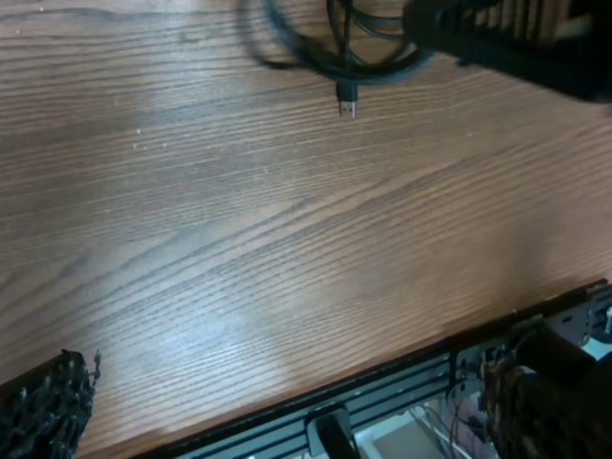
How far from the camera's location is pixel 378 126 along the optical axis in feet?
1.145

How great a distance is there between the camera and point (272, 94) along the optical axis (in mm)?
308

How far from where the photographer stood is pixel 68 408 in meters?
0.085

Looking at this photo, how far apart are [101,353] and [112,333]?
0.021 meters

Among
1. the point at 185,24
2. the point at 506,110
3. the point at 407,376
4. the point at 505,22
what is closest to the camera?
the point at 505,22

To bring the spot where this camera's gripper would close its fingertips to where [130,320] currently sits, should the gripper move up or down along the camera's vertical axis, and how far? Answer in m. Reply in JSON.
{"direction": "down", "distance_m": 0.040}

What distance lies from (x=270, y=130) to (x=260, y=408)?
0.271 m

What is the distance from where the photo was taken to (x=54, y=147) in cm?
26.8

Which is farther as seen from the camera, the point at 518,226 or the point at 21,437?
the point at 518,226

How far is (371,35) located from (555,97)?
0.210 meters

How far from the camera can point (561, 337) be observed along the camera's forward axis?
45.4cm

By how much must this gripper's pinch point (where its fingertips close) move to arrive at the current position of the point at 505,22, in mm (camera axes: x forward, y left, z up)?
(61, -78, 111)

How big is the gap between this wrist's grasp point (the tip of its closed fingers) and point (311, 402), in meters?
0.348

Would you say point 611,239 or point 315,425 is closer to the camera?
point 315,425

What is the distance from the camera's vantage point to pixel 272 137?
31.9 centimetres

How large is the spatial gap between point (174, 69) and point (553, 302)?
1.614ft

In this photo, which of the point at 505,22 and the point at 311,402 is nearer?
the point at 505,22

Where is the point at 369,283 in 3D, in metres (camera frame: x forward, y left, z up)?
(0.404, -0.061, -0.052)

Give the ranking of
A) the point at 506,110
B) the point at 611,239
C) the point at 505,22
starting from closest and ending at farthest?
the point at 505,22
the point at 506,110
the point at 611,239

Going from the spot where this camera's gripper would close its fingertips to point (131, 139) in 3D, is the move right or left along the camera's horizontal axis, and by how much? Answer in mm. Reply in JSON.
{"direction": "left", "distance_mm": 117}

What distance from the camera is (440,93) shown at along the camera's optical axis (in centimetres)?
35.9

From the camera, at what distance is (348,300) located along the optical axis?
40.2 cm

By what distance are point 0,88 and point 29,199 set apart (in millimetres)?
72

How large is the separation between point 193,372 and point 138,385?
0.047m

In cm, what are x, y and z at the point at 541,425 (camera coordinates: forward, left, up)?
(7.8, -4.4, -3.7)

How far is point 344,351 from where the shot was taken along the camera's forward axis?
1.385 feet

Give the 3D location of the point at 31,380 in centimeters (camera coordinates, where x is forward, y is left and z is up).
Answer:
(7.5, 5.2, -2.8)
